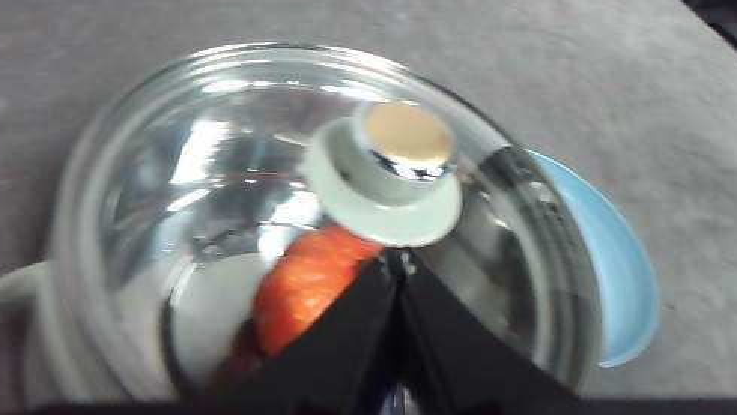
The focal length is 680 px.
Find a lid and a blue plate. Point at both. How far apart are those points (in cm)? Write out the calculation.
Lid: pixel (245, 146), depth ≈ 38.7 cm
Blue plate: pixel (620, 262), depth ≈ 56.4 cm
Gap across the image ≈ 28.7 cm
Depth gap = 56.4 - 38.7 = 17.7 cm
Straight-line distance = sqrt(gap across the image^2 + depth gap^2) = sqrt(28.7^2 + 17.7^2) = 33.7 cm
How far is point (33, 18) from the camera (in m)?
0.514
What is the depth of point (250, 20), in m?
0.612
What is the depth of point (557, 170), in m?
0.609
